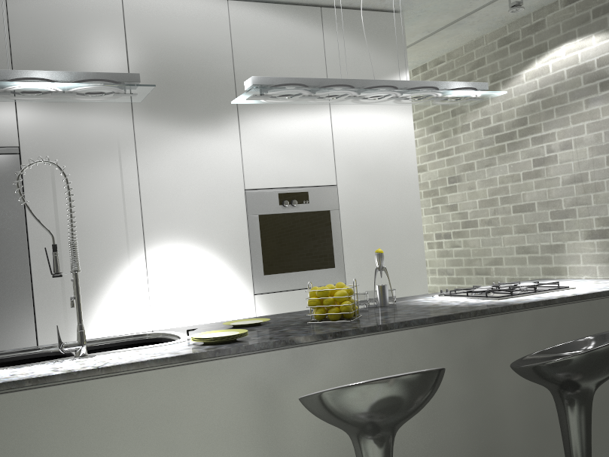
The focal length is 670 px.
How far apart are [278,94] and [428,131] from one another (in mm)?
3750

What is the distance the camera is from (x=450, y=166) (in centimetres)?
642

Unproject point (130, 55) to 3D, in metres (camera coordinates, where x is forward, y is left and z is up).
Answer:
(4.14, 1.08, 1.07)

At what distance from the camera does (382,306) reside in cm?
327

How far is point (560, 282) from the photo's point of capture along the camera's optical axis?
149 inches

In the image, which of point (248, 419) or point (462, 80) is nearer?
point (248, 419)

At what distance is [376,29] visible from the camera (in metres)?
4.97

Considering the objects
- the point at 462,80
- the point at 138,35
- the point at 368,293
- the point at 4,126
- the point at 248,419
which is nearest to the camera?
the point at 248,419

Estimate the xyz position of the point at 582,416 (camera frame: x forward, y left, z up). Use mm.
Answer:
(2340, -965, -655)

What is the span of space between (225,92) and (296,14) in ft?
2.62

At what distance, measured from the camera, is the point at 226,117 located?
14.4 ft

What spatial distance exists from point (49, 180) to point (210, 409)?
219cm

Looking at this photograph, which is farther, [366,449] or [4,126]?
[4,126]

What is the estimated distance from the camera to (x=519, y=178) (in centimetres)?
565

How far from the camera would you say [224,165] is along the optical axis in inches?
172

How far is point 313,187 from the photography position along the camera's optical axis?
4.65 m

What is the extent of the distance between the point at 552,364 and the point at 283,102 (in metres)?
1.82

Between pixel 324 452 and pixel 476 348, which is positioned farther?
pixel 476 348

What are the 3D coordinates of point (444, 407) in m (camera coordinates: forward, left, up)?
(2.70, -0.57, -0.73)

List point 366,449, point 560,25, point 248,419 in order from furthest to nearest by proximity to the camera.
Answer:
1. point 560,25
2. point 248,419
3. point 366,449

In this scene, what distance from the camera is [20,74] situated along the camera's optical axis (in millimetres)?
2673

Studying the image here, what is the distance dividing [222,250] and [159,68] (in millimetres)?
1220

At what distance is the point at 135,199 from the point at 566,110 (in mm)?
3291
